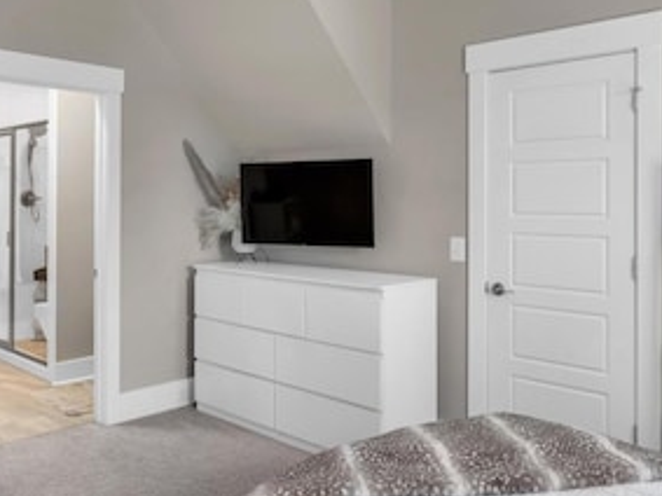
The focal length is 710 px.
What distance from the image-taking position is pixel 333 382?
3.73 m

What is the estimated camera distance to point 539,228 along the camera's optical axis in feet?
11.4

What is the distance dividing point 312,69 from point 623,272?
1.83 metres

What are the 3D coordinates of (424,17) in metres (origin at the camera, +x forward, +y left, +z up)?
(3.79, -0.49, 1.24)

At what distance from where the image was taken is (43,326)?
5.44 meters

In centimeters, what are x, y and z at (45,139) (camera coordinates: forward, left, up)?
(525, 222, 84)

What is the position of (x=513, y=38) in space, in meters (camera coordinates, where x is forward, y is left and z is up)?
(3.46, -0.87, 1.02)

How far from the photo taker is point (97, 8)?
3.89m

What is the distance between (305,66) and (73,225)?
7.52 ft

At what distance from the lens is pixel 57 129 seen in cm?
494

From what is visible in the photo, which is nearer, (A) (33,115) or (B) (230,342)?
(B) (230,342)

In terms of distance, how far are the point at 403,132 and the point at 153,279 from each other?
1.74 m

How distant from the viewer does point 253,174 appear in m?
4.42

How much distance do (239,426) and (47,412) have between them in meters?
1.21

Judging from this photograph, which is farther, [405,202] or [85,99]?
[85,99]

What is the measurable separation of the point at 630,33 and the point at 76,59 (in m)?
2.79

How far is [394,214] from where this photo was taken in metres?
4.01

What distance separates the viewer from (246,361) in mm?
4142

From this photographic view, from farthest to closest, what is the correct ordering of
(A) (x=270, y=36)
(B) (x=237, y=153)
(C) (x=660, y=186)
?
(B) (x=237, y=153) > (A) (x=270, y=36) > (C) (x=660, y=186)

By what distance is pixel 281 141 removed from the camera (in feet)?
14.4

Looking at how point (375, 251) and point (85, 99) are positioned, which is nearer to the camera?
point (375, 251)

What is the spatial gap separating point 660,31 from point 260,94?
210 centimetres

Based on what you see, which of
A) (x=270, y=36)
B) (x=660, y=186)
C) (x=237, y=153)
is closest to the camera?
(x=660, y=186)
